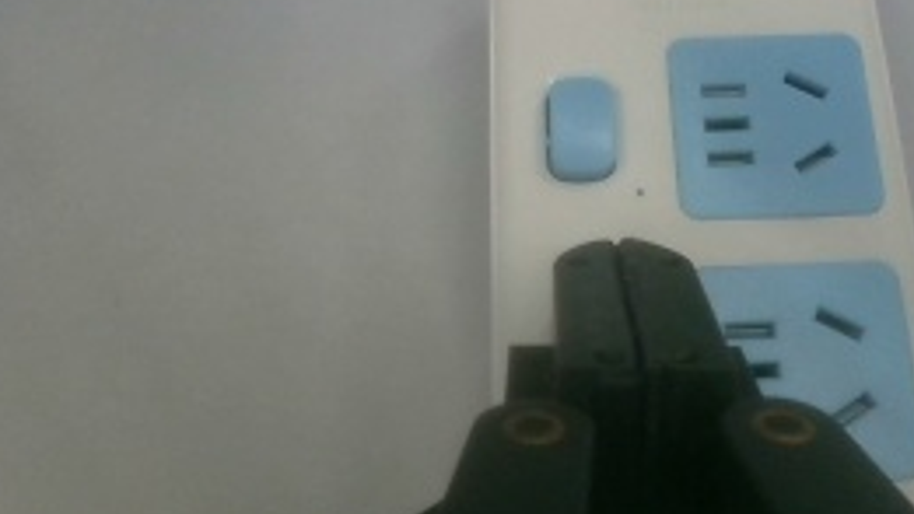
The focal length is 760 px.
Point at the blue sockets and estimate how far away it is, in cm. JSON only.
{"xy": [768, 120], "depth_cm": 13.1}
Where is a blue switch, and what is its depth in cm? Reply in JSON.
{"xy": [579, 127], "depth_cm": 13.0}
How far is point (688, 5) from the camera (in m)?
0.138
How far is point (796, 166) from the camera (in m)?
0.128
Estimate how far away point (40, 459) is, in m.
0.146
